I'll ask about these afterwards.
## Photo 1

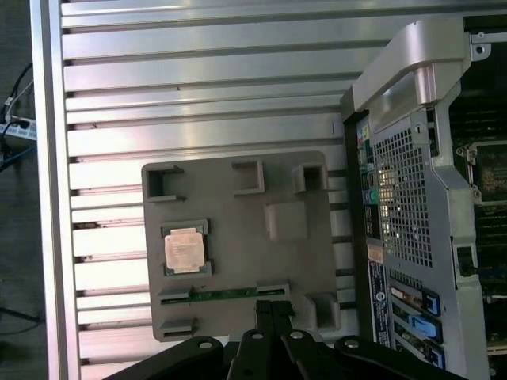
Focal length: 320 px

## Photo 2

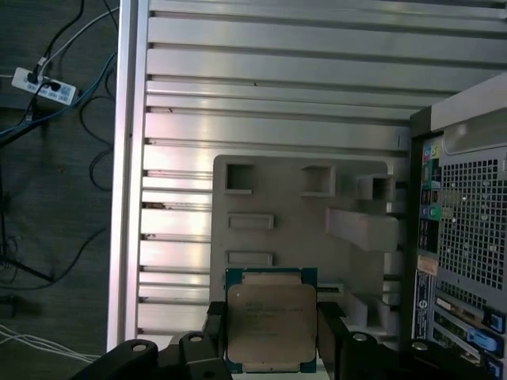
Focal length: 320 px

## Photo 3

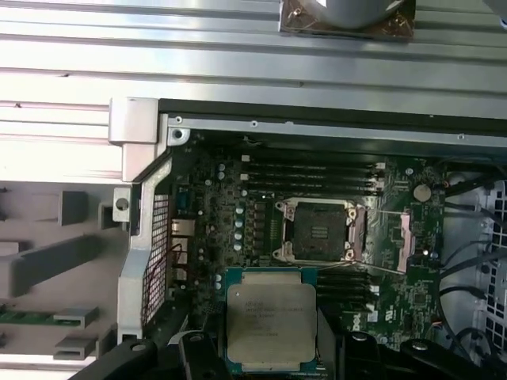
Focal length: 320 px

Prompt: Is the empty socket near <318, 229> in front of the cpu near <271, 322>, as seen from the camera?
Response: No

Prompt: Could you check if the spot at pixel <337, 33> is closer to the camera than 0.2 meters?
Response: No

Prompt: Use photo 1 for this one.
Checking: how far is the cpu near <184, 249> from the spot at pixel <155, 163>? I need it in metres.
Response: I'd say 0.099 meters.

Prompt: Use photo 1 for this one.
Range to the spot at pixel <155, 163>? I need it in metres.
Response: It's about 0.338 meters away.

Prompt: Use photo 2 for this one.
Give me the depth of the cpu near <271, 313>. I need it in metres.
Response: Depth: 0.149 meters.

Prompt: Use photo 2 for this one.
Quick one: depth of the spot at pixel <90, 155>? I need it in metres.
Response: Depth: 1.213 meters.

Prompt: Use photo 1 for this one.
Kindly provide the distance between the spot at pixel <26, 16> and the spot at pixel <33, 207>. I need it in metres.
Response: That's roughly 0.759 meters.

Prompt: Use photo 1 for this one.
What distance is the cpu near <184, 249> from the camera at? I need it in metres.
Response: Around 0.351 meters.

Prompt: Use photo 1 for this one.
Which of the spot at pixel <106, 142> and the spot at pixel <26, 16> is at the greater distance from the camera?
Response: The farther one is the spot at pixel <26, 16>.

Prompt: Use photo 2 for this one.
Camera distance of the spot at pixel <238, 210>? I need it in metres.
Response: 0.387 meters, roughly.

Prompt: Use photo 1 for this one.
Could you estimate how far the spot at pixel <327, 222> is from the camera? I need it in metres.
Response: About 0.373 meters from the camera.

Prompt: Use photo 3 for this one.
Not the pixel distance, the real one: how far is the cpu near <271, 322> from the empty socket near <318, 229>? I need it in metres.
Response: It's about 0.218 meters.

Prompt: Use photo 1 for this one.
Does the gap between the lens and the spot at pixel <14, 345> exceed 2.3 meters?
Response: No

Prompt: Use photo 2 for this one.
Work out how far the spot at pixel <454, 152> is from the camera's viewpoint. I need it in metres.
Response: Close to 0.323 meters.

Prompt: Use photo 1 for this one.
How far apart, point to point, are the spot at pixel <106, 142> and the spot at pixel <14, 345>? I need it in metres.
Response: About 1.257 meters apart.

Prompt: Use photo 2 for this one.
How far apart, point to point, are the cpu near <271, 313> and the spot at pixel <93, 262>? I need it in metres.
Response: Around 1.263 meters, point to point.

